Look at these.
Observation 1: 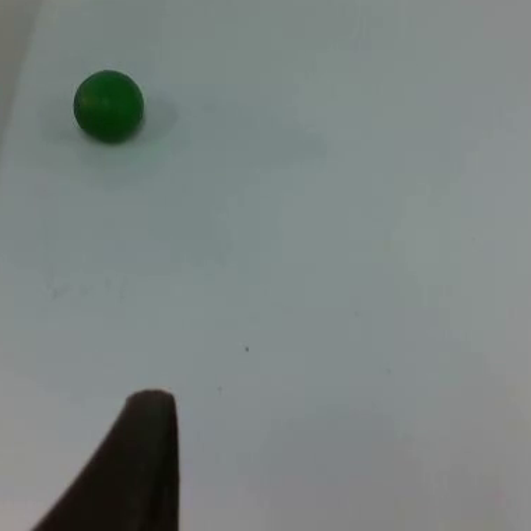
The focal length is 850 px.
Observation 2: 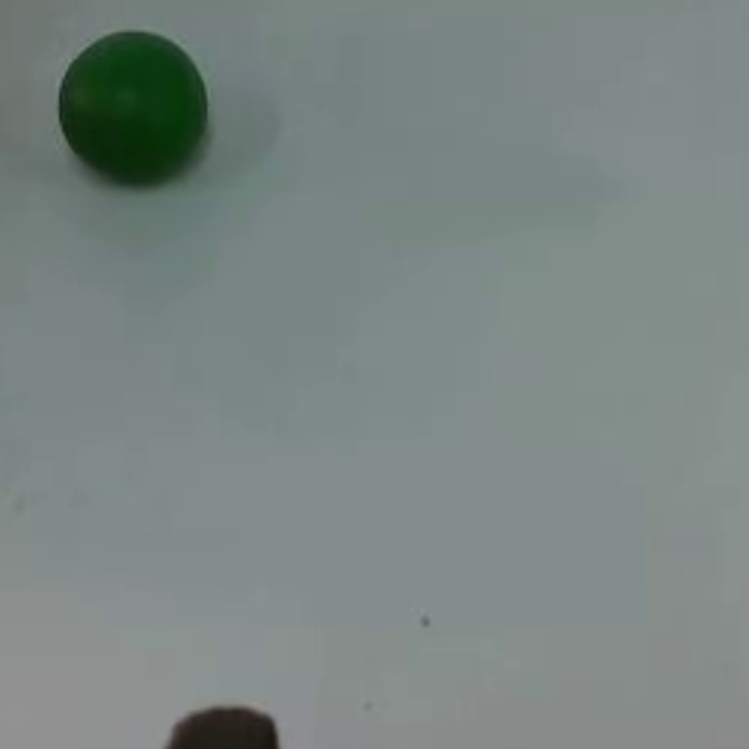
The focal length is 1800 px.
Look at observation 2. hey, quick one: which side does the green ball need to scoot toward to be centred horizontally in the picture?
Right.

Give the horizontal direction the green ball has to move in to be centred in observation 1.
Right.

